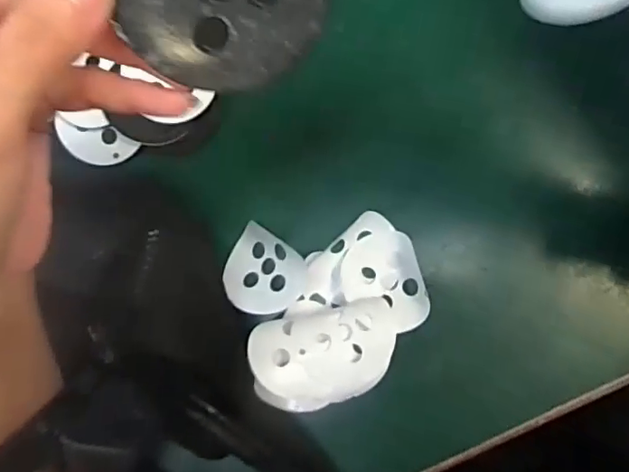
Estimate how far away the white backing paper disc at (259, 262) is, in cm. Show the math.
Endpoints: (231, 251), (299, 297)
Actual size ≈ 5.0 cm
Size in the image = sqrt((299 - 231)^2 + (297 - 251)^2) = 82 px
Focal length ≈ 520 px
Depth = focal length * actual size / size in the image = 520 * 5.0 / 82 = 31.7 cm
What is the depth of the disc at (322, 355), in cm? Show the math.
Endpoints: (251, 370), (396, 336)
Actual size ≈ 8.8 cm
Size in the image = sqrt((396 - 251)^2 + (370 - 336)^2) = 149 px
Depth = focal length * actual size / size in the image = 520 * 8.8 / 149 = 30.7 cm
